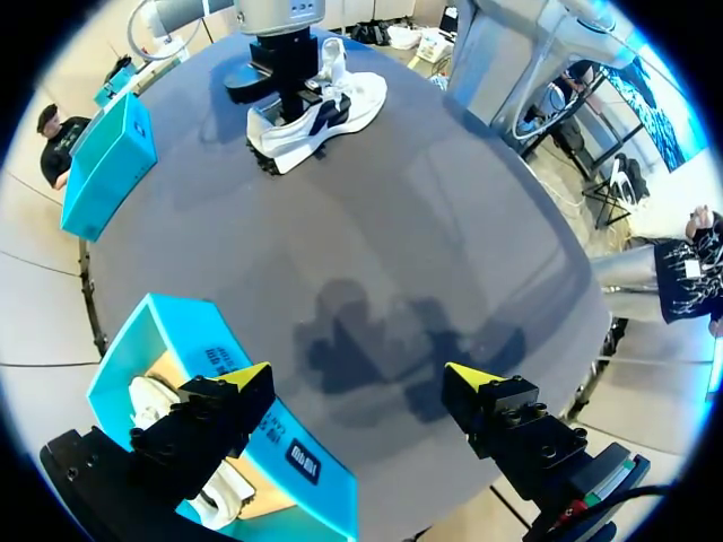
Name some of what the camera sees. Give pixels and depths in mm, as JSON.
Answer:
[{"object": "shoe", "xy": [323, 107], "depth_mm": 297}]

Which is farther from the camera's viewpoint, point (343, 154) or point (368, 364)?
point (343, 154)

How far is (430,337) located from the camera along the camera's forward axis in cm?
32.6

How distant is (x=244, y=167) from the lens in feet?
1.191

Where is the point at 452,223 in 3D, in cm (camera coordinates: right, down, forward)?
(14.8, -8.5, 35.5)

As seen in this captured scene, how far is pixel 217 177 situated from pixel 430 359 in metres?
0.478

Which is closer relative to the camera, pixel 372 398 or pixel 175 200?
pixel 372 398

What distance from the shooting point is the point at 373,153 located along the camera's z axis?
37.2 centimetres

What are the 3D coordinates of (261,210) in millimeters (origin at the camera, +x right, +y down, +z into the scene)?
(-157, -105, 350)

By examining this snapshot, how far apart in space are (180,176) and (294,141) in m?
0.275

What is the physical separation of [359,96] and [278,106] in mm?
142

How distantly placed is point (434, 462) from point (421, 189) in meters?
0.455

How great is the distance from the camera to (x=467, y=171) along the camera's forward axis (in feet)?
1.224

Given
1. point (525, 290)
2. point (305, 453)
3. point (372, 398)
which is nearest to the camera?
point (305, 453)

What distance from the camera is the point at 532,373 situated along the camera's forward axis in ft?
1.044

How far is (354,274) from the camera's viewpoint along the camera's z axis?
0.337m

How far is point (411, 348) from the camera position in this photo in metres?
0.323

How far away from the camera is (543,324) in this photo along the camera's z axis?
333 mm
